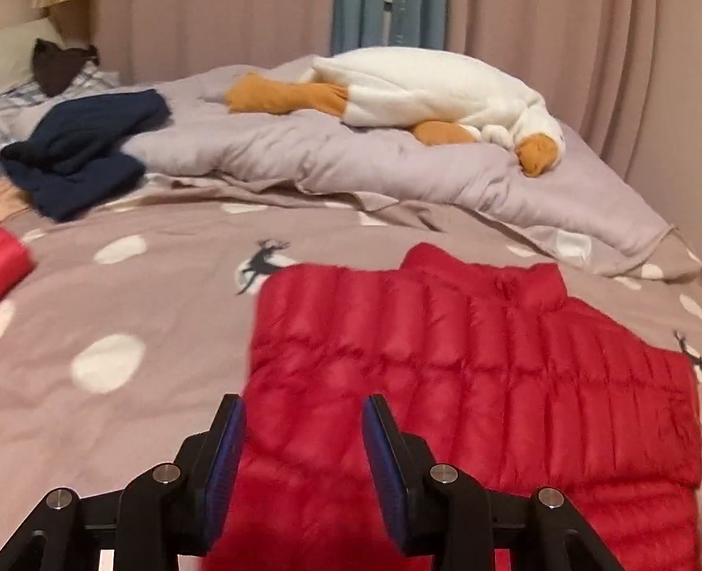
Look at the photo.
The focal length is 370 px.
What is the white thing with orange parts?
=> A plush toy
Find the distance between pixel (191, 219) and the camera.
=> About 18.1 inches.
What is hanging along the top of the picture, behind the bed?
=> Curtains
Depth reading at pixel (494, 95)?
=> About 25.5 inches.
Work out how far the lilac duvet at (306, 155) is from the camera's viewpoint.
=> About 20.4 inches.
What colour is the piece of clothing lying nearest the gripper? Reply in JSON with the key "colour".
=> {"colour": "red"}
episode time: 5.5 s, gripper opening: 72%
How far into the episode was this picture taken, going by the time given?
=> It was taken 5.5 s into the episode.
